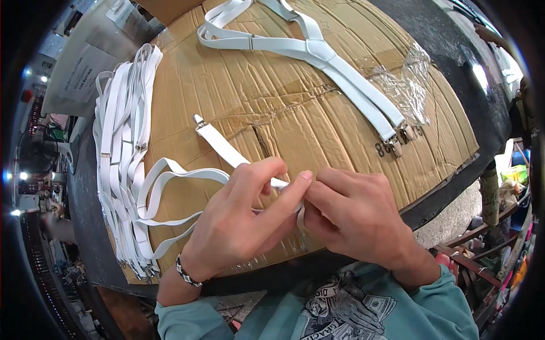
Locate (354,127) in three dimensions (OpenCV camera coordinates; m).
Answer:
(0.110, -0.068, 0.226)

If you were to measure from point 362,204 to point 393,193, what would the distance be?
13.4 cm

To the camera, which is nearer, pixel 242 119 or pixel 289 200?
pixel 289 200

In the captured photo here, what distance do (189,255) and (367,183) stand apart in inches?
8.06

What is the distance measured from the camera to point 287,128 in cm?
24.5

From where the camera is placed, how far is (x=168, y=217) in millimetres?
282

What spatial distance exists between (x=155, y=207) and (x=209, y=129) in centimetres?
18.4

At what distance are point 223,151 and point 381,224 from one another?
8.60 inches

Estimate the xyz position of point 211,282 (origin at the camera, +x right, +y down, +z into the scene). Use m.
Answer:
(-0.123, 0.206, 0.267)

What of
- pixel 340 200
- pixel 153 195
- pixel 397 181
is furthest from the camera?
pixel 153 195

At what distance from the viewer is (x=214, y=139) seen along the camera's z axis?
25.2 cm

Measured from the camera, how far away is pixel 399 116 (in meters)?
0.203

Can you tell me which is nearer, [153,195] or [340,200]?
[340,200]

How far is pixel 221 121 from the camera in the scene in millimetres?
268

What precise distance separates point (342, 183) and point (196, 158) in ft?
0.775

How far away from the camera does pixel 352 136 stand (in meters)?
0.225

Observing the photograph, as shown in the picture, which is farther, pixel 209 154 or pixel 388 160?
pixel 209 154

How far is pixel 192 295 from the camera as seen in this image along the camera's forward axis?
213 millimetres

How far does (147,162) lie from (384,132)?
438 millimetres

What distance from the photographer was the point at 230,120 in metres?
0.266

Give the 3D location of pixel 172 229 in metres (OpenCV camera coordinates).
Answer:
(-0.197, 0.105, 0.274)

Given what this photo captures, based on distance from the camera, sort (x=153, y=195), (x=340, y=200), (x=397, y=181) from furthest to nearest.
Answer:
1. (x=153, y=195)
2. (x=397, y=181)
3. (x=340, y=200)

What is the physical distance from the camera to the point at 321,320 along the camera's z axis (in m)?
0.185
